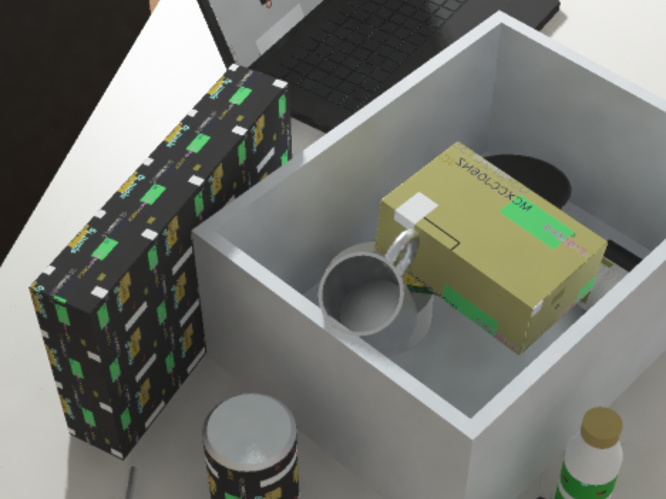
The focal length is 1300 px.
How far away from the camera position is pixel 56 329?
3.325 feet

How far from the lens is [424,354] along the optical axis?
1.19 m

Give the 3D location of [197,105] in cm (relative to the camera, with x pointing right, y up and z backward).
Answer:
(-11.8, 12.4, -112.8)

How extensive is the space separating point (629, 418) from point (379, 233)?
278 millimetres

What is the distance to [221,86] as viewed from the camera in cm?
114.6

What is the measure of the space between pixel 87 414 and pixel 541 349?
0.42m

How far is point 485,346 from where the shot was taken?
1.20m

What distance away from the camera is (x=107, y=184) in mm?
1349

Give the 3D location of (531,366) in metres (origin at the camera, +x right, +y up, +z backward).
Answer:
(0.149, -0.087, -0.974)

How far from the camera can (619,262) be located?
1.23 meters

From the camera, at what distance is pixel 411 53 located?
146.9cm

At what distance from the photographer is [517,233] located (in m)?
1.06

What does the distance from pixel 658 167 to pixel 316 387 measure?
393mm

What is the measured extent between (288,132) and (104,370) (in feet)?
0.96
